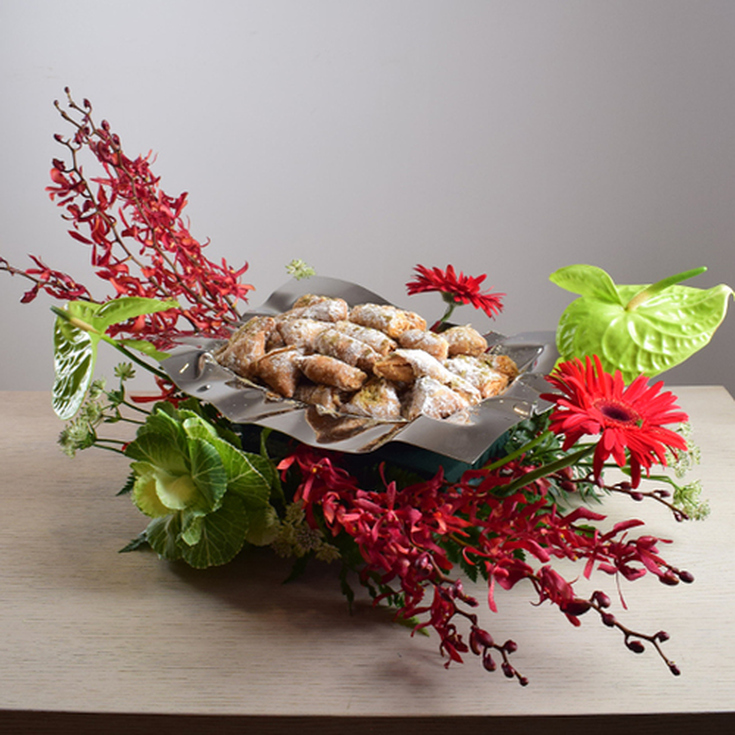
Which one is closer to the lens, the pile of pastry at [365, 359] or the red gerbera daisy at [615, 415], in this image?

red gerbera daisy

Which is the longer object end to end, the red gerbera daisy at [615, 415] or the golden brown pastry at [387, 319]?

red gerbera daisy

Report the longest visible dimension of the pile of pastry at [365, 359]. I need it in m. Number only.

0.248

